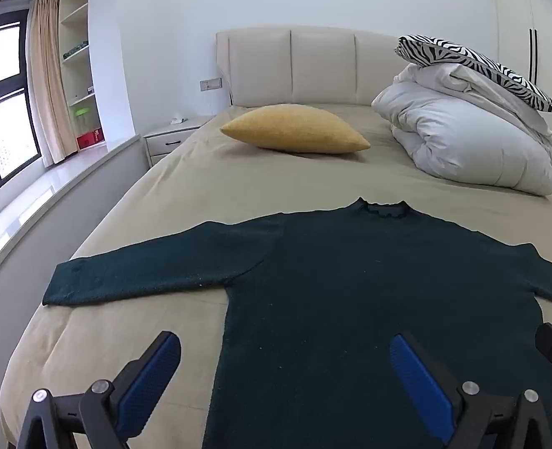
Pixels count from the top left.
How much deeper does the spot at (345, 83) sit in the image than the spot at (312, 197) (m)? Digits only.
1.014
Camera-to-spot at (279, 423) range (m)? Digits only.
0.174
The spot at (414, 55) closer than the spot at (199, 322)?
No.
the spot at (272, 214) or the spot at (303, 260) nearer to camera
spot at (303, 260)
